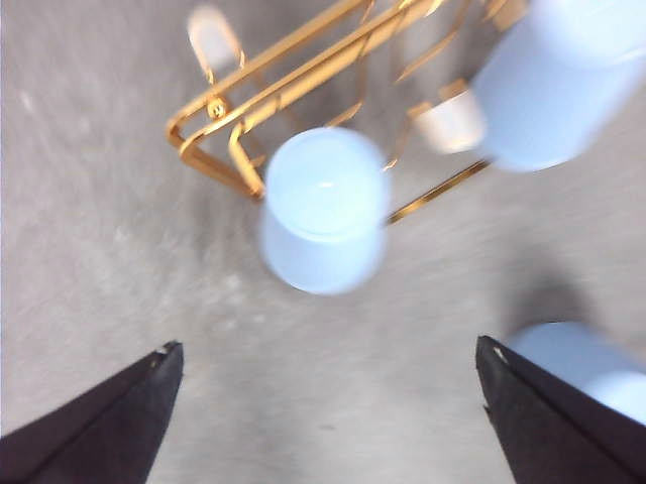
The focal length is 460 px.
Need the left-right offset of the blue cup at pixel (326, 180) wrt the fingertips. left: 0.003 metres
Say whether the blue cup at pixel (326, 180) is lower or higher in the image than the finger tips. higher
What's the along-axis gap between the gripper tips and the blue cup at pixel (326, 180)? approx. 0.113 metres
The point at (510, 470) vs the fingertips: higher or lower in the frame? lower
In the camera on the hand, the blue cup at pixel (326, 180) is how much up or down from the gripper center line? up: 0.021 metres
